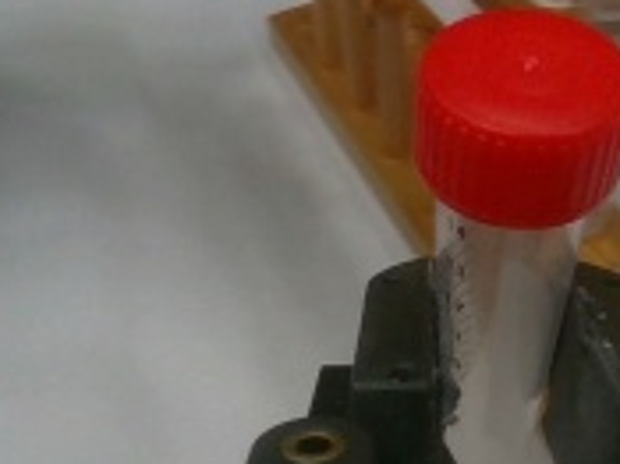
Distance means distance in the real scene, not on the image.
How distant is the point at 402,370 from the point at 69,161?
0.271 m

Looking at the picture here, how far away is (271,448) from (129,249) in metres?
0.225

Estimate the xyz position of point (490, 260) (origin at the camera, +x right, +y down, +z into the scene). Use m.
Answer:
(0.017, 0.003, 0.070)

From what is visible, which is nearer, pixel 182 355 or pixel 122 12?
pixel 182 355

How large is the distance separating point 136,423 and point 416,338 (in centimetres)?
17.5

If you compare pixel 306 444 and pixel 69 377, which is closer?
pixel 306 444

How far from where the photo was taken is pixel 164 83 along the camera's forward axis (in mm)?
351

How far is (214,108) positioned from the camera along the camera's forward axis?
33.6 centimetres

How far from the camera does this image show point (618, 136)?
0.058m

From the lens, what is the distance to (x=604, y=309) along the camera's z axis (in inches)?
3.26

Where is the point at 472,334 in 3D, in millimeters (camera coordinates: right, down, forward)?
(17, 11, 80)

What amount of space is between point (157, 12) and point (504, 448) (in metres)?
0.335

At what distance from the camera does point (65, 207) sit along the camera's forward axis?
0.999 ft

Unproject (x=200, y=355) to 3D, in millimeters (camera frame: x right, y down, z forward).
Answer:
(-34, 40, 250)

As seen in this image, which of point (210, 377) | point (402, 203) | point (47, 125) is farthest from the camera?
point (47, 125)

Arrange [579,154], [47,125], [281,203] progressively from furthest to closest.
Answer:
[47,125] → [281,203] → [579,154]

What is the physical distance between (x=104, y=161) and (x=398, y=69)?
13.0cm

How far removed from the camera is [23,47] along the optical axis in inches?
14.89

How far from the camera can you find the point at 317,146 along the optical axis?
31.3 centimetres

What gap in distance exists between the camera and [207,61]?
1.176 feet

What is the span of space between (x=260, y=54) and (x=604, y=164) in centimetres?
31.1

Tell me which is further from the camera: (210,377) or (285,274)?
(285,274)

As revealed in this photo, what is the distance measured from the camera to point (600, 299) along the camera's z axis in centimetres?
8.5
